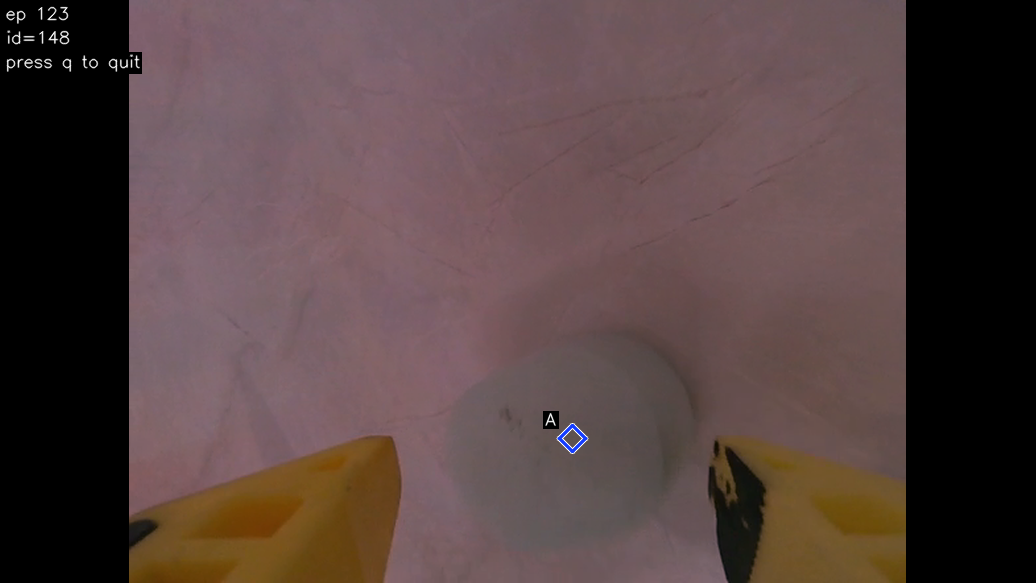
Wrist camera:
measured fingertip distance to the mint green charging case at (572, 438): 1.1 cm.
